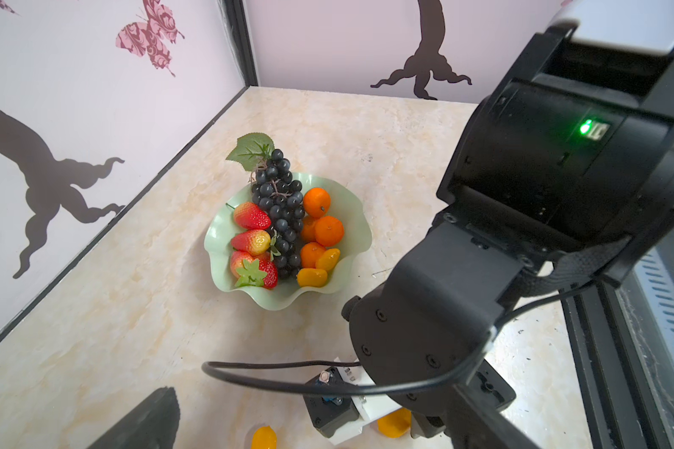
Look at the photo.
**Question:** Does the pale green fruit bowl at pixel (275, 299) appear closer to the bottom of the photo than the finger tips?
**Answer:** No.

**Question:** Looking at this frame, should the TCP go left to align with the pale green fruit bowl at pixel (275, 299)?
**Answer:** yes

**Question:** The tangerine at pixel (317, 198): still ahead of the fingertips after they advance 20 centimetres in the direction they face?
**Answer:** yes

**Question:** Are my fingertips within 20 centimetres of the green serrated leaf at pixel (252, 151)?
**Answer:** no

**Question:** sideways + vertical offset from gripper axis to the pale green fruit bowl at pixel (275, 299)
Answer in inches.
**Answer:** The in-plane displacement from the gripper axis to the pale green fruit bowl at pixel (275, 299) amounts to 1.6 inches left and 5.4 inches down.

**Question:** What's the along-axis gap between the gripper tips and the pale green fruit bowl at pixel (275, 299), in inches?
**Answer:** The pale green fruit bowl at pixel (275, 299) is 9.2 inches ahead.

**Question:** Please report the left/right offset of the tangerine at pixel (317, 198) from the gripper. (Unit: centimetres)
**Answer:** Should be 1.8 centimetres right.

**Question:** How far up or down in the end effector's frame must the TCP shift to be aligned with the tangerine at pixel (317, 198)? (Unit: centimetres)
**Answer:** The gripper's vertical error to the tangerine at pixel (317, 198), expressed in its own frame, is 4.8 centimetres down.

